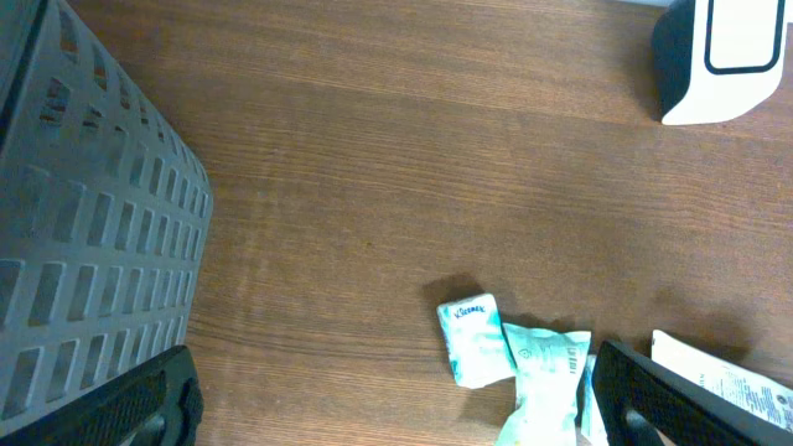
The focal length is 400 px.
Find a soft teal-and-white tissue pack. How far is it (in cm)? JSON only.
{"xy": [480, 359], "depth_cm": 35.2}
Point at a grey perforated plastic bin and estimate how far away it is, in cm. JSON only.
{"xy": [105, 198], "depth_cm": 21.4}
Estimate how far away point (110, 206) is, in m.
0.218
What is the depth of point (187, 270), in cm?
35.6
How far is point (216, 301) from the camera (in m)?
0.384
